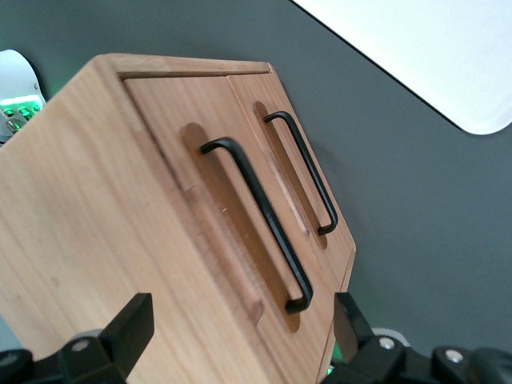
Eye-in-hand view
1. If the end effector wanted to touch the thin dark bar handle at x=299, y=304, how should it shift along each of its own axes (centimeters)? A rough figure will do. Count right and down and forward as positive.
(4, 6, 11)
